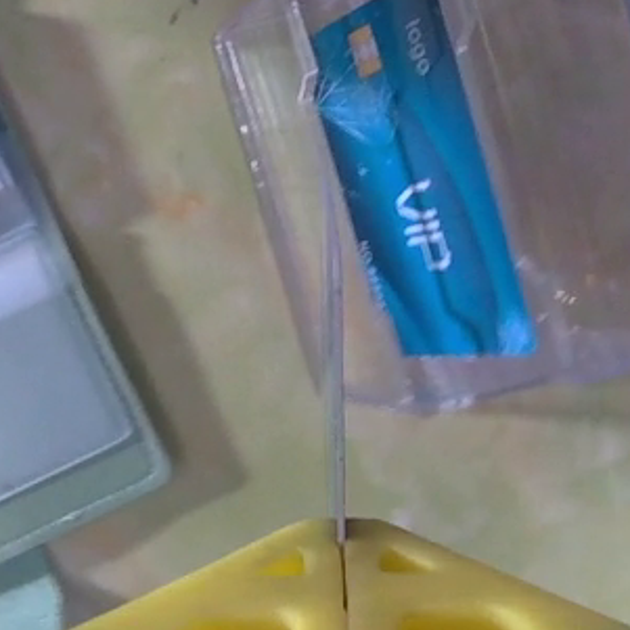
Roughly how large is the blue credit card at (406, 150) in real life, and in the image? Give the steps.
Real size ≈ 8.5 cm
Endpoints: (364, 5), (466, 354)
Apparent size = √((466 - 364)² + (354 - 5)²) = 364 px
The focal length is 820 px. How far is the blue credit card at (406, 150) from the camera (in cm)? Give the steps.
Depth = focal length · real size / apparent size = 820 · 8.5 / 364 = 19.1 cm
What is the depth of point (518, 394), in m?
0.230
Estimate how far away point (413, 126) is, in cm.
18.6
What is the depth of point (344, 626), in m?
0.067
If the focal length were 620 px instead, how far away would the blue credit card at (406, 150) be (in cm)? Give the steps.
Depth = focal length · real size / apparent size = 620 · 8.5 / 364 = 14.5 cm
